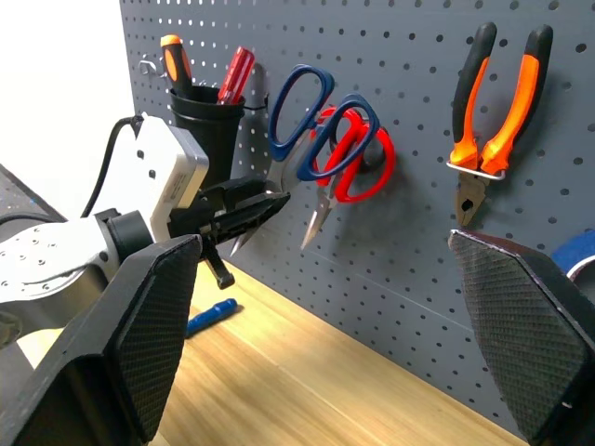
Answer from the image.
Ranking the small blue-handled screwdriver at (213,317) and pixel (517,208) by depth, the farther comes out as the small blue-handled screwdriver at (213,317).
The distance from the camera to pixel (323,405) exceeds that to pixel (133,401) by 0.32 metres.
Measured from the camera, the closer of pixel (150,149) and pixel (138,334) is pixel (138,334).
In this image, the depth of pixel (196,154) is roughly 0.22 metres.
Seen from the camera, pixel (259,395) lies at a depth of 0.39 metres.
